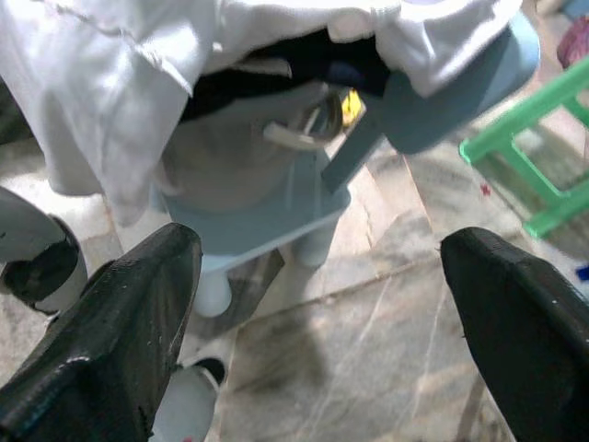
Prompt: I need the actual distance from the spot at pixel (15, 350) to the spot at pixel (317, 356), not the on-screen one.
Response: roughly 57.7 cm

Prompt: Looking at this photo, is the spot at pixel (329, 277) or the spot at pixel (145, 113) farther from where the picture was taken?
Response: the spot at pixel (329, 277)

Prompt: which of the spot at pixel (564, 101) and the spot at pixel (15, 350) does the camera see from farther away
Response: the spot at pixel (564, 101)

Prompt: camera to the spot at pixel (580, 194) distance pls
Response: roughly 85.2 cm

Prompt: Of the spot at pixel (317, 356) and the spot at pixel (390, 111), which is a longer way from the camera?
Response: the spot at pixel (317, 356)

